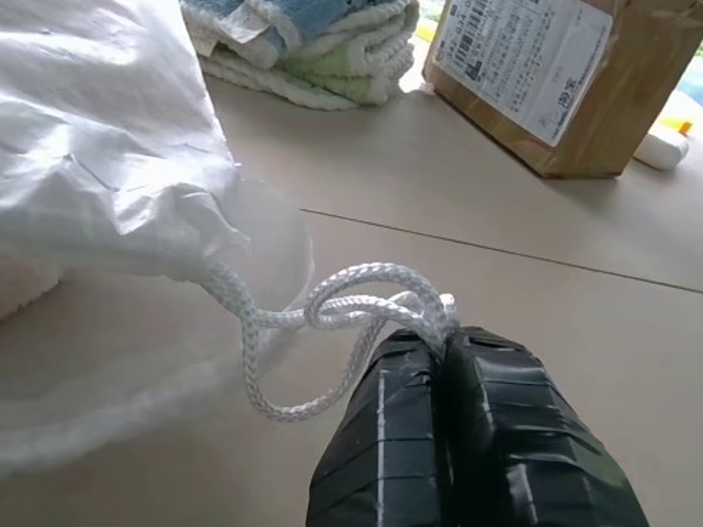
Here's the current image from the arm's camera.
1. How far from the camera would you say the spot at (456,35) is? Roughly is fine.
36 centimetres
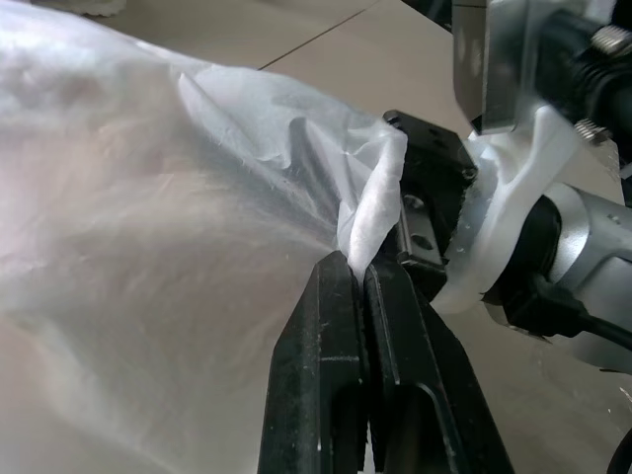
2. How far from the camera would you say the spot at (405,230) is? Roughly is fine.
10 centimetres
